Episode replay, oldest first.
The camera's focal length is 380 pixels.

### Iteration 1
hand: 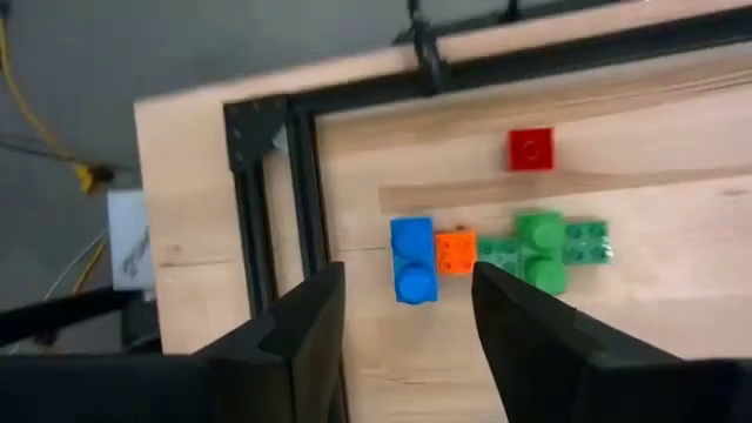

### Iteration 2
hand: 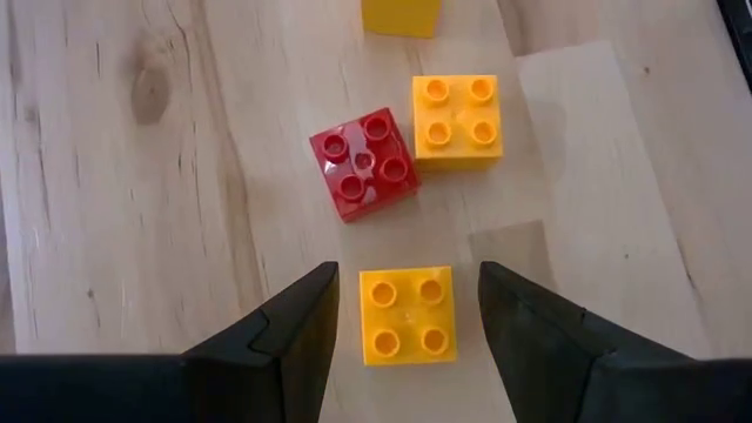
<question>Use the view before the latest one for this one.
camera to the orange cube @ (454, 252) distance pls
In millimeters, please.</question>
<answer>306 mm or so.</answer>
